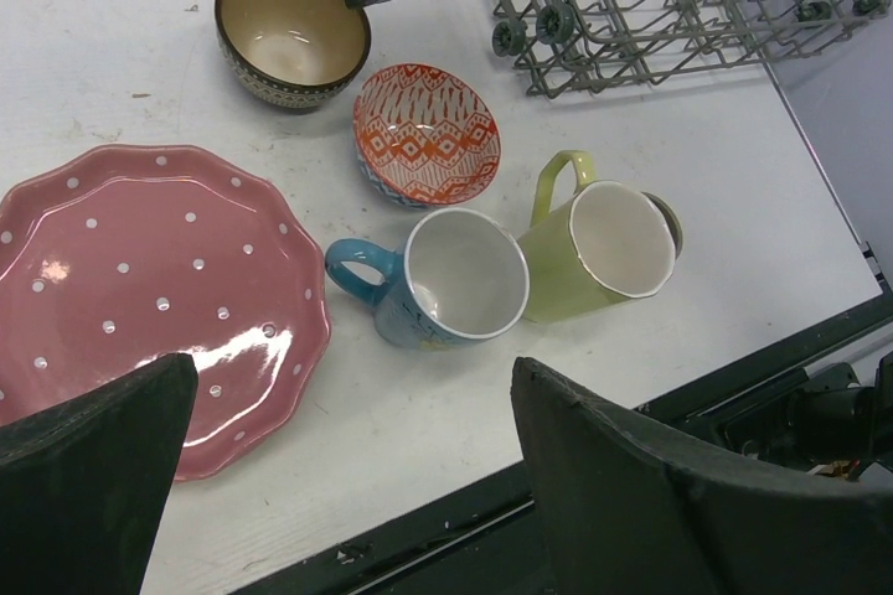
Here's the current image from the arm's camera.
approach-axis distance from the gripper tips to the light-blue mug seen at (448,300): 17.2 centimeters
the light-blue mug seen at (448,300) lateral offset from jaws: Right: 6.1 centimeters
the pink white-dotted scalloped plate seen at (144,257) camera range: 31.4 centimeters
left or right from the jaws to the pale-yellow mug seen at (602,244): Right
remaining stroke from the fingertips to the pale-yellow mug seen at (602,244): 19.4 centimeters
